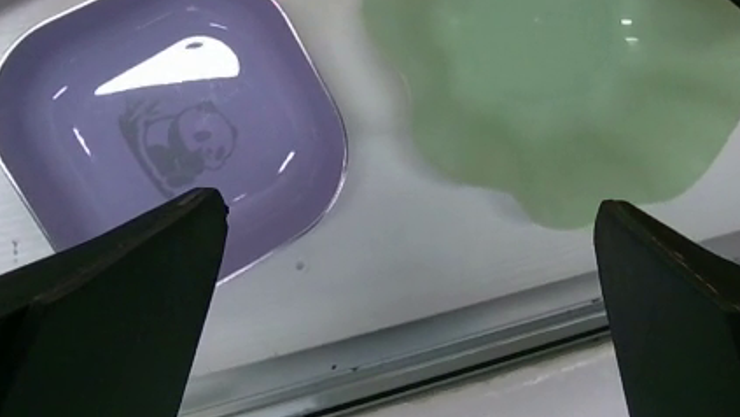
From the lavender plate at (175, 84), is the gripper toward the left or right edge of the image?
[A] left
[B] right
[B] right
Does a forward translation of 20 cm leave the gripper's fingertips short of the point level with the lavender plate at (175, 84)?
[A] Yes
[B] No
[B] No
